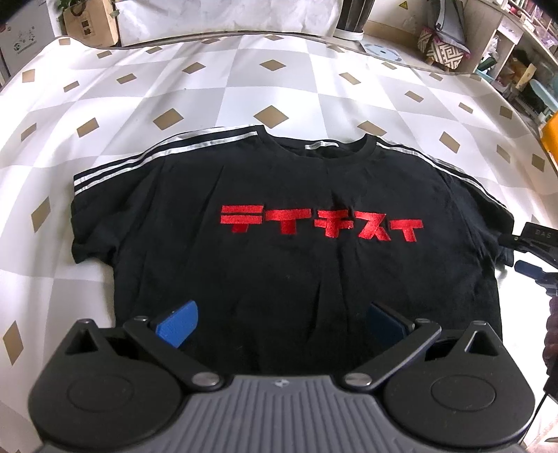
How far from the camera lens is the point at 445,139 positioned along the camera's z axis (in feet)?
1.313

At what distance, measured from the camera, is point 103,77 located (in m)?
0.424

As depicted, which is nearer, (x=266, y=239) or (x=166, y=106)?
(x=266, y=239)

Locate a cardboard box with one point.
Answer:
(92, 23)

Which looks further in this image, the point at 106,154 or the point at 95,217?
the point at 106,154

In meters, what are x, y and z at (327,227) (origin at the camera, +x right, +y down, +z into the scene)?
(0.047, -0.015, 0.256)

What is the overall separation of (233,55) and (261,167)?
0.394 m

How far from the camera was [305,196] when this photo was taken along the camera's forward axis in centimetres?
27.0

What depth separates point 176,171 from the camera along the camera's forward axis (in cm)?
27.4

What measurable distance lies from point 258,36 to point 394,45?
1372 mm

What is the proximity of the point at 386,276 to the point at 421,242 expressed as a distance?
66mm

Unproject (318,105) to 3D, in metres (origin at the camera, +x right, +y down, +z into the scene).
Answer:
(0.067, -0.239, 0.407)

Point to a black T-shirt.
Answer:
(296, 250)

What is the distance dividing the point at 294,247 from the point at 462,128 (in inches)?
20.02

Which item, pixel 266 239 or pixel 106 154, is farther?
pixel 106 154

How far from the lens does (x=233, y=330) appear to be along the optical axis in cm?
20.7

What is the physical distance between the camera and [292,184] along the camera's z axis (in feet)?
0.906

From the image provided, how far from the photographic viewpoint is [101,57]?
470 millimetres

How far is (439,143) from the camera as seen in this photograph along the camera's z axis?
0.392 meters
